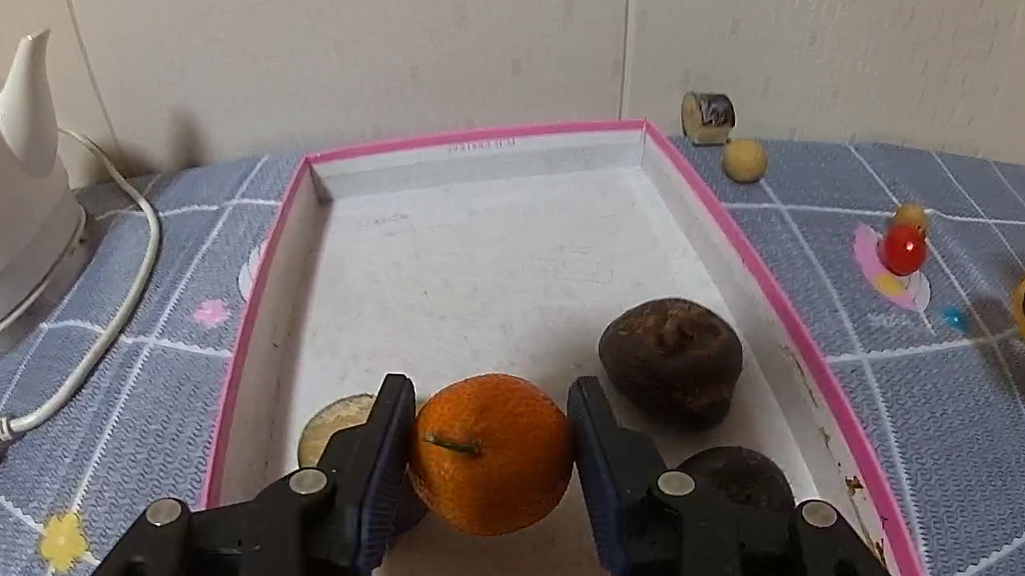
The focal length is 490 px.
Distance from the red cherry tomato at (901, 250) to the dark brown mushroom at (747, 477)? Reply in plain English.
approx 172 mm
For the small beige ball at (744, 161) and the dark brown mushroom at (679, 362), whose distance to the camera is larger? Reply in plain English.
The farther one is the small beige ball.
